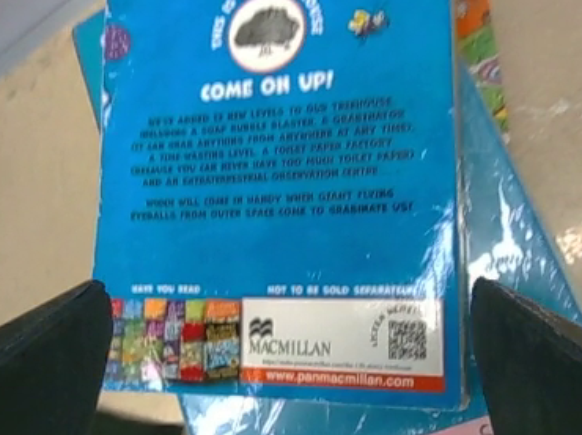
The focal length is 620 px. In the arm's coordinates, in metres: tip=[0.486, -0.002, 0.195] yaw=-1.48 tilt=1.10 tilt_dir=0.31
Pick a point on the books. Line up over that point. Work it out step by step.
Books: at (274, 116)
Where the gripper would land: (356, 304)
Offset right in the picture ≈ -0.027 m
Offset up in the picture ≈ 0.065 m
Picture right, in the arm's axes = (cos(yaw), sin(yaw)) = (cos(-1.48), sin(-1.48)) = (0.091, -0.996)
Picture up, in the arm's axes = (-sin(yaw), cos(yaw)) = (0.996, 0.091)
Move = offset right * picture right + offset up * picture up = -0.027 * (0.091, -0.996) + 0.065 * (0.996, 0.091) = (0.062, 0.033) m
Target = tip + move = (0.486, -0.002) + (0.062, 0.033) = (0.548, 0.031) m
Length of the move = sqrt(0.062^2 + 0.033^2) = 0.070 m
Lined up to begin with (within 0.02 m)? 0.070 >= 0.02, so no
